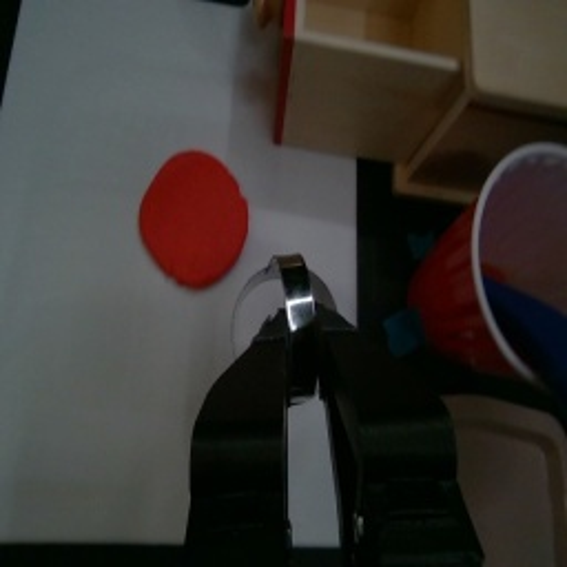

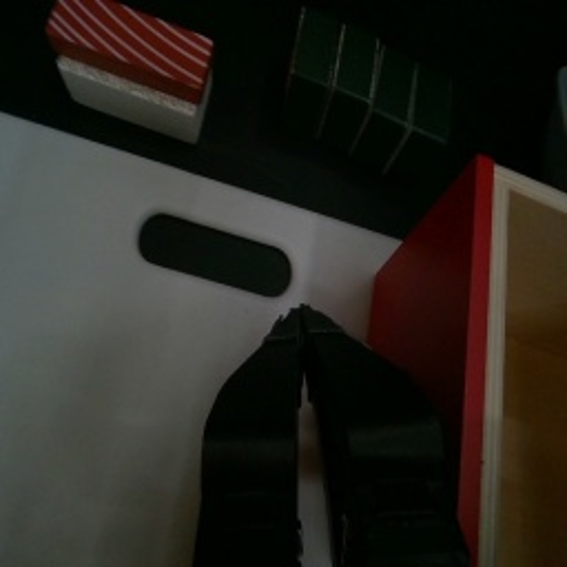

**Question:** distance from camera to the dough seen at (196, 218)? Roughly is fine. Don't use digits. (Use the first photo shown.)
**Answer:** Seventeen centimetres.

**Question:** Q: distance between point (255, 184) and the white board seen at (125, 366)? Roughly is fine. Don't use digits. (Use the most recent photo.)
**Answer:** Twelve centimetres.

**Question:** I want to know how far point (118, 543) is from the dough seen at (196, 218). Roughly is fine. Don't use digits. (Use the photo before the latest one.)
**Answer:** Twelve centimetres.

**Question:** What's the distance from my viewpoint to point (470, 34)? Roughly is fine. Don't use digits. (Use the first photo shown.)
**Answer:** Thirteen centimetres.

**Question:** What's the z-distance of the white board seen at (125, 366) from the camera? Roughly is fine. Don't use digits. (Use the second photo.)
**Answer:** Twenty centimetres.

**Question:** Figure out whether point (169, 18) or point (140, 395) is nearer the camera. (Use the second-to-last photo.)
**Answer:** Point (140, 395).

